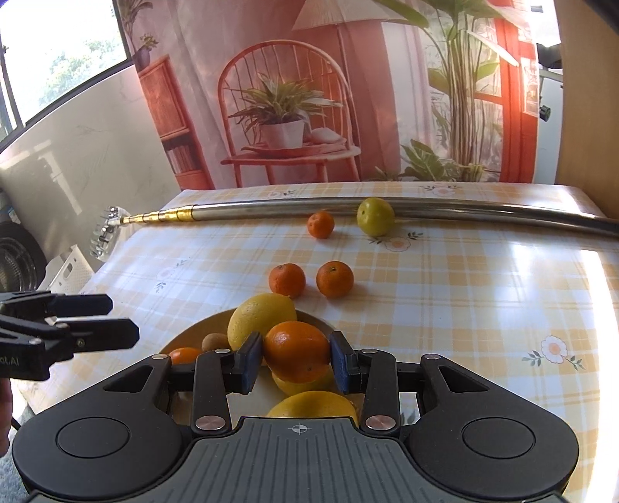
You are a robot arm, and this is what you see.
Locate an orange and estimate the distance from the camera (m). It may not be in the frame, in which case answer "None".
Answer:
(297, 350), 0.123 meters
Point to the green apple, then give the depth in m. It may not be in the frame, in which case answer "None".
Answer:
(375, 216), 0.328 meters
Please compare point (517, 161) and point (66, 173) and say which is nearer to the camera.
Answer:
Point (517, 161).
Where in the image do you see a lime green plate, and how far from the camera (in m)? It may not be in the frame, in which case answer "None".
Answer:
None
